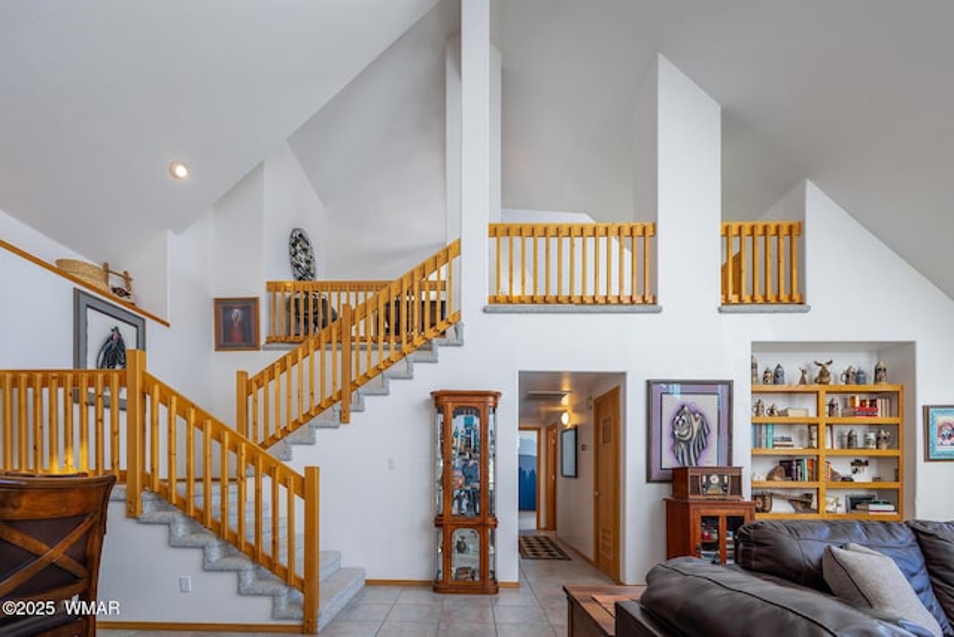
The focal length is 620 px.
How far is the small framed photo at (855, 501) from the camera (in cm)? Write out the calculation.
Endpoints: (836, 501), (876, 499)
Physical size ≈ 37.8 cm
Apparent size = √((876 − 836)² + (501 − 499)²) = 40 px
Distance from the camera = focal length × physical size / apparent size = 620 × 37.8 / 40 = 585.9 cm
